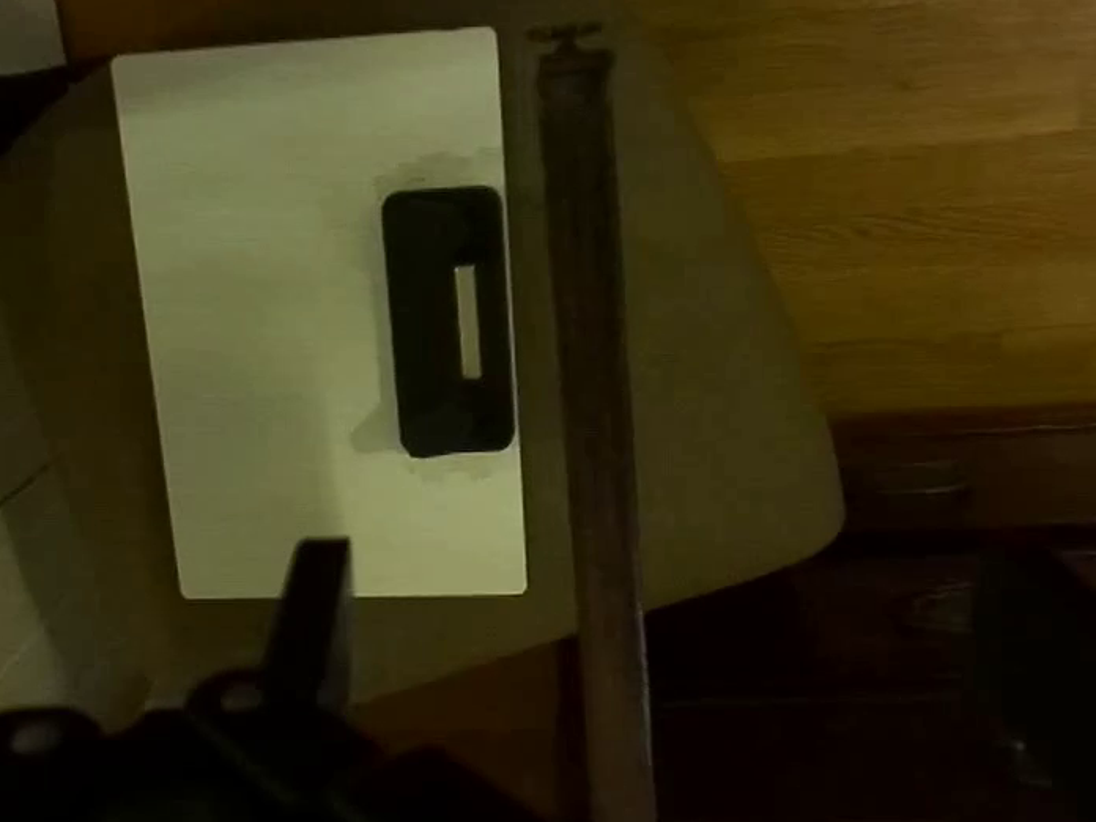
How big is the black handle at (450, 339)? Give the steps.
Physical size ≈ 13.0 cm
Opposite edges: (440, 189), (459, 450)
Size in the image = √((459 - 440)² + (450 - 189)²) = 262 px
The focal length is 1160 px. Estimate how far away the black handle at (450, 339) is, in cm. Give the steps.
Distance from the camera = focal length × physical size / size in the image = 1160 × 13.0 / 262 = 57.6 cm
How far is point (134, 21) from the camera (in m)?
1.027
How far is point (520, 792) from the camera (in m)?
1.189
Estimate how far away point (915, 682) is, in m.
0.602
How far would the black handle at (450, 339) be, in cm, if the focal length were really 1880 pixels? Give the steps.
Distance from the camera = focal length × physical size / size in the image = 1880 × 13.0 / 262 = 93.3 cm
